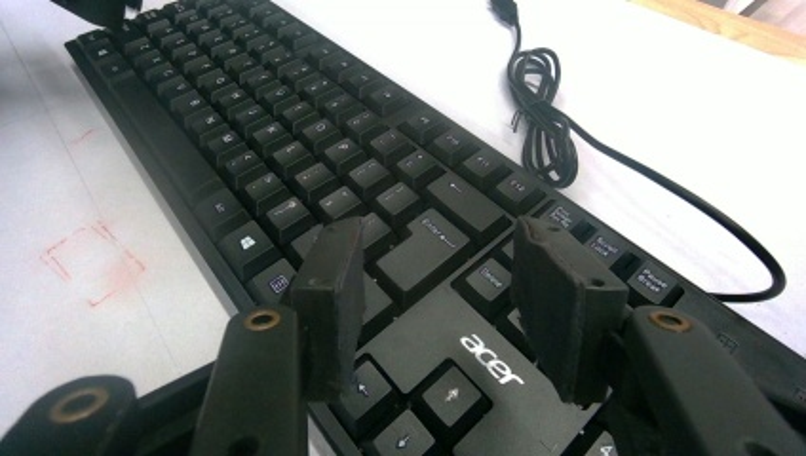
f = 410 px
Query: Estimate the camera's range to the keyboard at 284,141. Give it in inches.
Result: Roughly 7.6 in.
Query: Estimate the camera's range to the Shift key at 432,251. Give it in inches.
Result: Roughly 6.0 in.
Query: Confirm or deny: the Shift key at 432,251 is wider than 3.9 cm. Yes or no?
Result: No.
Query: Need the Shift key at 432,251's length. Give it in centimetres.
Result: Roughly 3.4 cm.
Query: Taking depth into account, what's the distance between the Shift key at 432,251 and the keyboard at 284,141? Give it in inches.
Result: Roughly 3.6 in.
